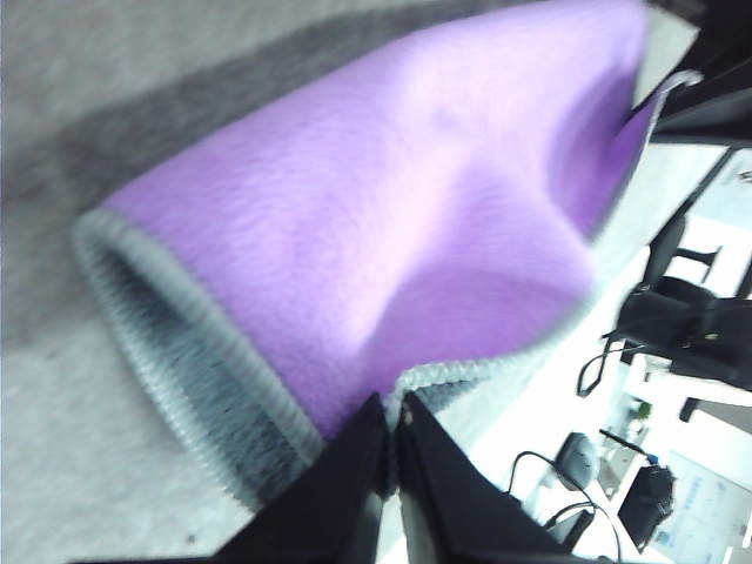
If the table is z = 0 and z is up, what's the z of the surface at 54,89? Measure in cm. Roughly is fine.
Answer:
0
